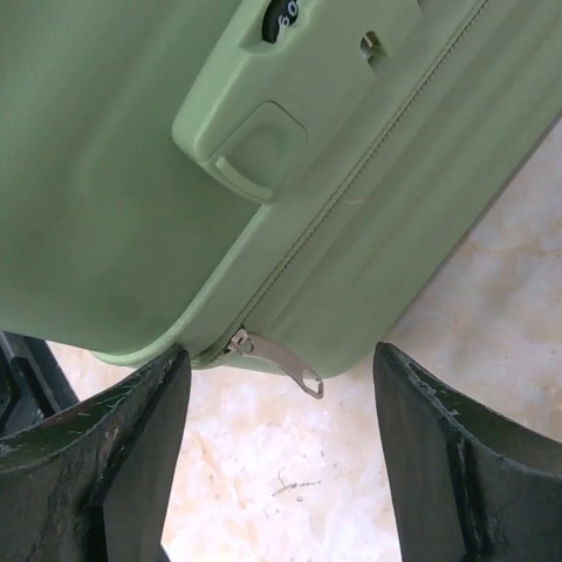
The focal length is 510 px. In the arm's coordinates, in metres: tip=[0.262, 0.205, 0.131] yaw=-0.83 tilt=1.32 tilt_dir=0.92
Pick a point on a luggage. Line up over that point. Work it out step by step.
Luggage: pixel (123, 178)
Where the gripper would land: (428, 407)
Gap right in the image ≈ -0.001 m
Gap up in the image ≈ 0.028 m
Image right, in the arm's axes = (cos(yaw), sin(yaw)) = (cos(-0.83), sin(-0.83)) = (0.675, -0.738)
Image up, in the arm's axes = (-sin(yaw), cos(yaw)) = (0.738, 0.675)
Move = gap right · image right + gap up · image up = -0.001 · (0.675, -0.738) + 0.028 · (0.738, 0.675) = (0.020, 0.020) m
New position = tip + move = (0.262, 0.205) + (0.020, 0.020) = (0.282, 0.225) m
Distance to move = √(0.020² + 0.020²) = 0.028 m
Already lined up (within 0.02 m)? 0.028 ≥ 0.02, so no
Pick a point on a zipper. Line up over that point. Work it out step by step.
Zipper: pixel (251, 342)
Where the gripper would land: (428, 407)
Gap right in the image ≈ -0.014 m
Gap up in the image ≈ 0.006 m
Image right, in the arm's axes = (cos(yaw), sin(yaw)) = (cos(-0.83), sin(-0.83)) = (0.675, -0.738)
Image up, in the arm's axes = (-sin(yaw), cos(yaw)) = (0.738, 0.675)
Move = gap right · image right + gap up · image up = -0.014 · (0.675, -0.738) + 0.006 · (0.738, 0.675) = (-0.005, 0.014) m
New position = tip + move = (0.262, 0.205) + (-0.005, 0.014) = (0.257, 0.219) m
Distance to move = √((-0.005)² + 0.014²) = 0.015 m
Already lined up (within 0.02 m)? 0.015 < 0.02, so yes
